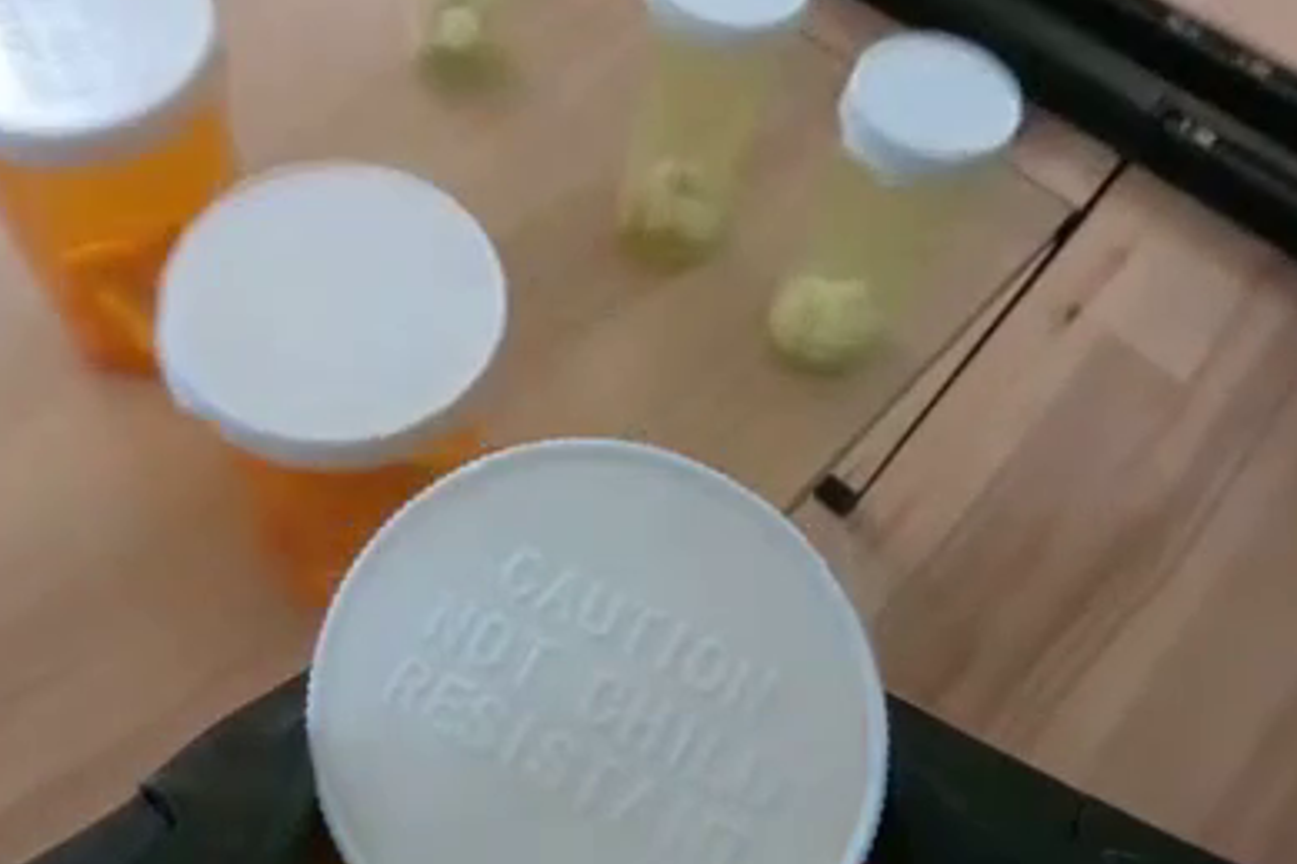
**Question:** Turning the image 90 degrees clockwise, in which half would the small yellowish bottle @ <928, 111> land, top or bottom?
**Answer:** bottom

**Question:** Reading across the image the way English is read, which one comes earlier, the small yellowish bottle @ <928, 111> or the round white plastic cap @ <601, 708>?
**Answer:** the round white plastic cap

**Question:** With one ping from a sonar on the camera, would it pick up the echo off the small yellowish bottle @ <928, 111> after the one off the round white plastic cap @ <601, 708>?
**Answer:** yes

